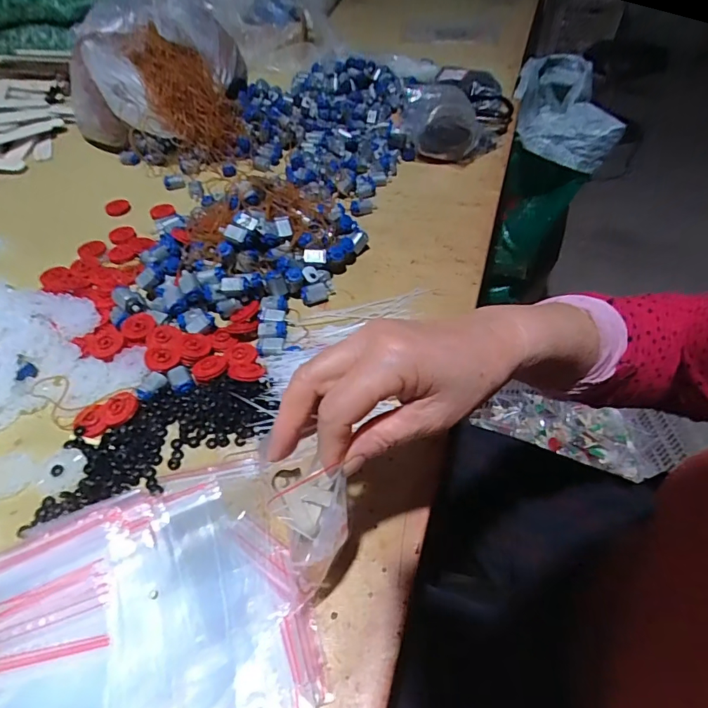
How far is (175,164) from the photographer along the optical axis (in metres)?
0.712

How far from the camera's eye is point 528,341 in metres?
0.268

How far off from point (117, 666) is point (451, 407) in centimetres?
25.8

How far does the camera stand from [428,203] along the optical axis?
24.78 inches

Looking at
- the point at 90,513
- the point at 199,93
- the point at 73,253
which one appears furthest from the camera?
the point at 199,93

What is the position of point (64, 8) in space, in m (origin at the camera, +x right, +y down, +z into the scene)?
(-0.558, -0.667, 0.896)

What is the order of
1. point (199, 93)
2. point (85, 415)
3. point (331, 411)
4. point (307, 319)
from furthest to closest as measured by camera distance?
point (199, 93) > point (307, 319) > point (85, 415) > point (331, 411)

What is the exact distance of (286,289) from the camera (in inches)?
19.64

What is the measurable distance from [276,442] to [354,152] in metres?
0.566

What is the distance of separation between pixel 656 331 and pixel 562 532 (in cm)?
24.1

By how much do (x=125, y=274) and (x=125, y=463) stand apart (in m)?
0.253

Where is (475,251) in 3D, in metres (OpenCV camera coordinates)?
(0.145, -0.123, 0.554)

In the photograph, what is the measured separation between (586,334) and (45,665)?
0.398 m

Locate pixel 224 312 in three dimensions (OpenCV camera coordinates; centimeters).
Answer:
(-13.5, -4.4, 48.4)

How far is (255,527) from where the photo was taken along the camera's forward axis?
1.132 feet

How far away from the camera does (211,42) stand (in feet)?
2.335

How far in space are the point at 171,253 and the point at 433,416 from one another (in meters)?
0.379

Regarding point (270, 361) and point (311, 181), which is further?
point (311, 181)

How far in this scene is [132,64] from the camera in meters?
0.677

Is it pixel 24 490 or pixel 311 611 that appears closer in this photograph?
pixel 311 611

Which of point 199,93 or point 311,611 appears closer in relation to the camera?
point 311,611

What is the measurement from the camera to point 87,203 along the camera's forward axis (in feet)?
2.107

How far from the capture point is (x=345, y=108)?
0.780 metres
